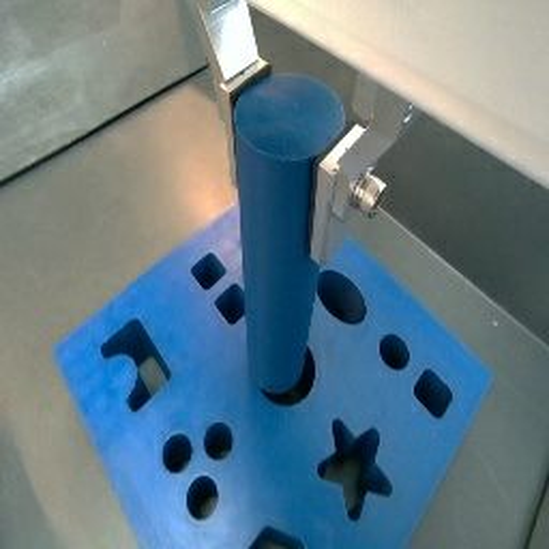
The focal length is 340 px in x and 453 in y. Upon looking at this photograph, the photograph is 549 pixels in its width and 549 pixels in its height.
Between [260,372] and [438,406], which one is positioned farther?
[438,406]

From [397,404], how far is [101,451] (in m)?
0.194

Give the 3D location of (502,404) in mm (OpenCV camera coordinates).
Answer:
(201, 83, 283)

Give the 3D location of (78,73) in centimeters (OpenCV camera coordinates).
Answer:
(-23.8, -18.8, 41.5)

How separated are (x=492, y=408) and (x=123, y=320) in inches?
12.05

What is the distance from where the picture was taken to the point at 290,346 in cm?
17.4

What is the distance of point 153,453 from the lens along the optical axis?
207 millimetres

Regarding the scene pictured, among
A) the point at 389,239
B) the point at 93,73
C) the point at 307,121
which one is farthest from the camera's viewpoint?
the point at 93,73

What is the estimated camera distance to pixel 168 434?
21.3 cm

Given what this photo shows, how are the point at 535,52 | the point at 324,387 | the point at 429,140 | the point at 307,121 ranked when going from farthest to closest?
the point at 429,140
the point at 324,387
the point at 307,121
the point at 535,52

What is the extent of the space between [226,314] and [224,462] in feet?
0.321

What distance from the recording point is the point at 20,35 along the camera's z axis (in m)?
0.380

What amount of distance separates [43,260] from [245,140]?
0.314 m

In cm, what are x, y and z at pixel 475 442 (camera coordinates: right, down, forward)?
(16.7, 10.2, 26.7)

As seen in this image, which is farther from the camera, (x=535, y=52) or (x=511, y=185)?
(x=511, y=185)

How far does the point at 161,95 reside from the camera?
0.477 m

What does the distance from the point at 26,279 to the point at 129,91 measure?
23.5cm

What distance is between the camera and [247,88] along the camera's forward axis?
124mm

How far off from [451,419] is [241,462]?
14.3cm

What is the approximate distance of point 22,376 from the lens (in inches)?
10.97

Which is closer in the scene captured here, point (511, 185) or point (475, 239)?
point (511, 185)

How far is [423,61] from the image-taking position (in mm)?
73

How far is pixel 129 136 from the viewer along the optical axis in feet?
1.416
